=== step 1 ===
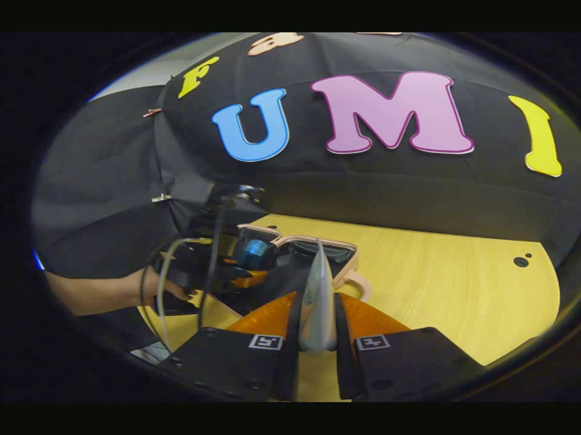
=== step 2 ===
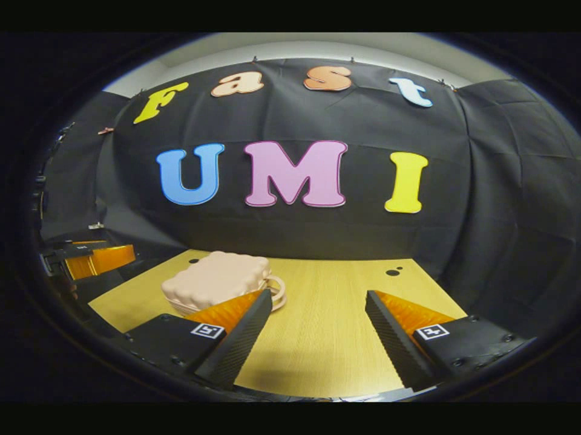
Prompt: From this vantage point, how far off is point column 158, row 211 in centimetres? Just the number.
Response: 75.6

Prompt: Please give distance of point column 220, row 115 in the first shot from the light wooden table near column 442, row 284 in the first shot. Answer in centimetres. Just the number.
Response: 87.7

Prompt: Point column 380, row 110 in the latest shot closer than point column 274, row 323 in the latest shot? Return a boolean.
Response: False

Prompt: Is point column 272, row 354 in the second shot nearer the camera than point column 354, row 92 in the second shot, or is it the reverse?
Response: point column 272, row 354 in the second shot

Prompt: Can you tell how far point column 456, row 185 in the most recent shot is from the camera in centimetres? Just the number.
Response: 60.5

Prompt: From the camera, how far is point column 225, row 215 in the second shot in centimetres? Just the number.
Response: 75.5

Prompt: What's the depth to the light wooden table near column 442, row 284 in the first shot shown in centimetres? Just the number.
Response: 29.3

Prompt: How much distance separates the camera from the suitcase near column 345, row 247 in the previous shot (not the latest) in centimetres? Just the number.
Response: 42.0

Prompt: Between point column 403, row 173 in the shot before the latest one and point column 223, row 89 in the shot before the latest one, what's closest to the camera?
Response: point column 403, row 173 in the shot before the latest one

